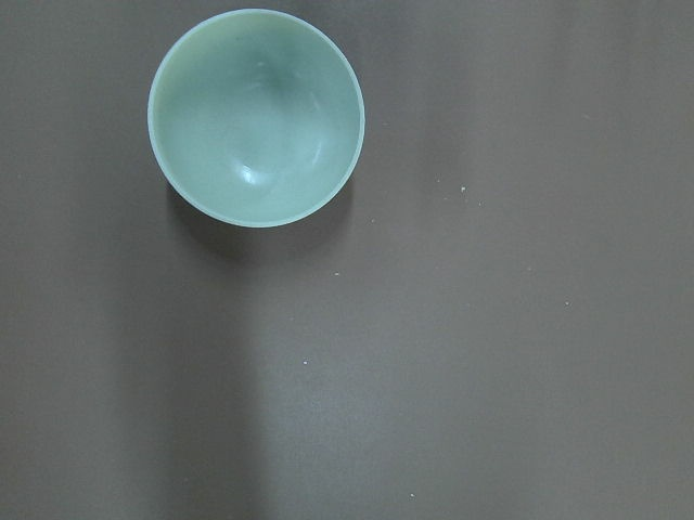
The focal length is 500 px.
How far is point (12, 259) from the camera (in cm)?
36.4
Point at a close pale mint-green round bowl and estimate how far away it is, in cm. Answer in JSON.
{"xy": [256, 105], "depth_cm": 36.5}
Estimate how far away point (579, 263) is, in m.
0.39
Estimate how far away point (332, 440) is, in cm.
38.8
